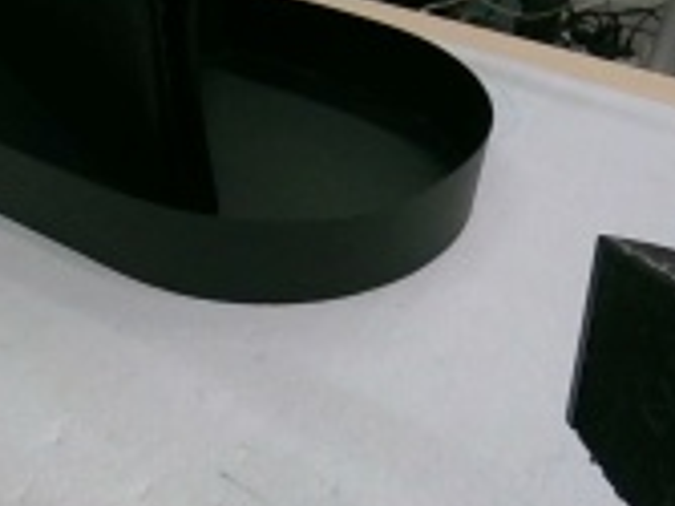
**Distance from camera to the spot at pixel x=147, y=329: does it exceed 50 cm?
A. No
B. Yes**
A

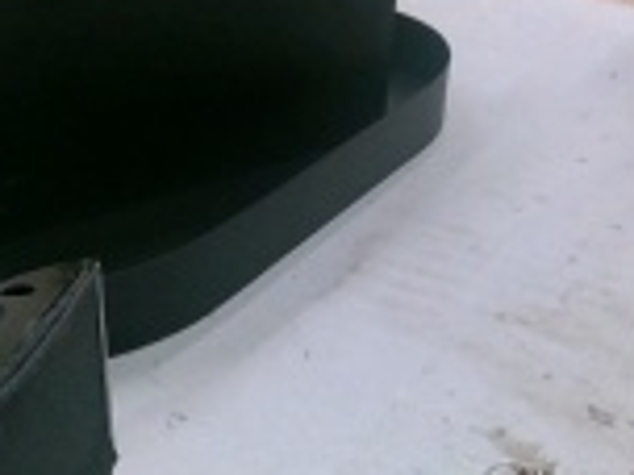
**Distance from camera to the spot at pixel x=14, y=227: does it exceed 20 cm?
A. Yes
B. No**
A

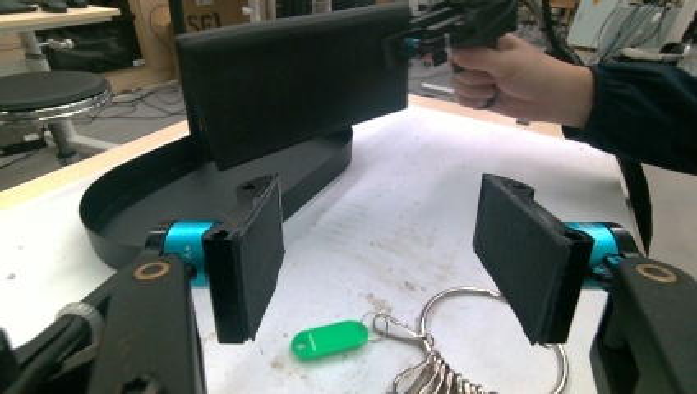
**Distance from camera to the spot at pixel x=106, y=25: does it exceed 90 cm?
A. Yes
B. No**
A

